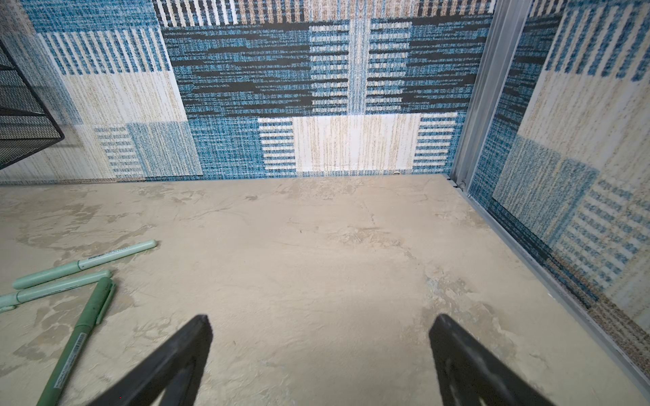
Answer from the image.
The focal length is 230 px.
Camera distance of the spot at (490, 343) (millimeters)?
Approx. 205 millimeters

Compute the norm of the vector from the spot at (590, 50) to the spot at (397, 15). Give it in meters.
Approx. 0.249 meters

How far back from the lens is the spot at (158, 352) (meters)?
Approx. 0.071 meters

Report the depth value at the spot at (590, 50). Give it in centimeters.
Approx. 25.9 centimeters

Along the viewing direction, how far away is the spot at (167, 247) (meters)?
Approx. 0.315 meters

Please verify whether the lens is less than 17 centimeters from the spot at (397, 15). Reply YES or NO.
NO

